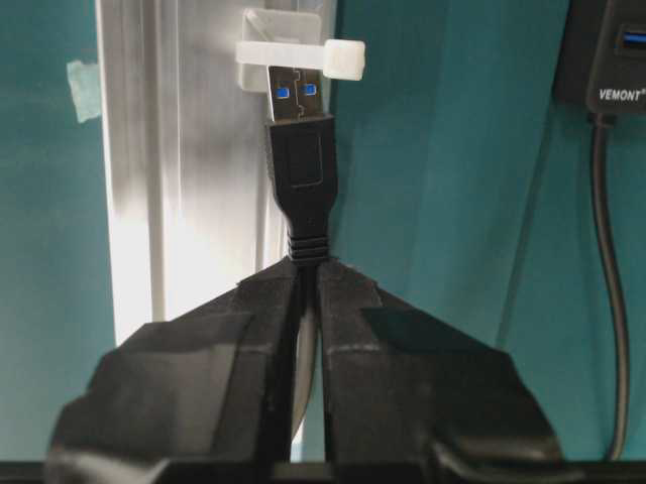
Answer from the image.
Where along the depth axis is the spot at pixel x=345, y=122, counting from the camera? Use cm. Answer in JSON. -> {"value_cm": 20.7}
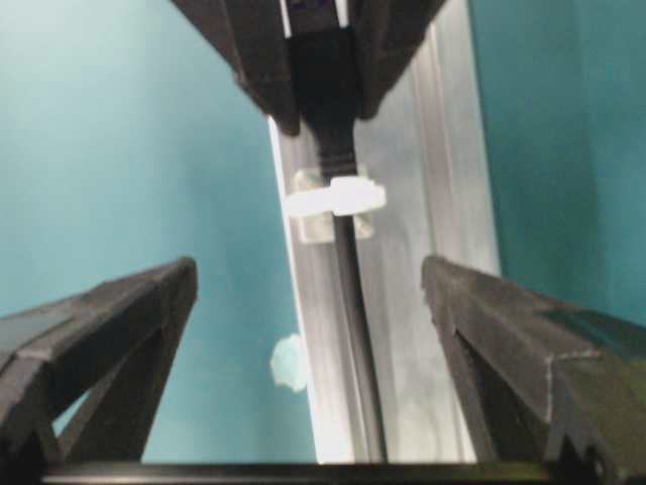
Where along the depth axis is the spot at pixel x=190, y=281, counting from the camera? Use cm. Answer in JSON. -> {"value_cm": 14.9}
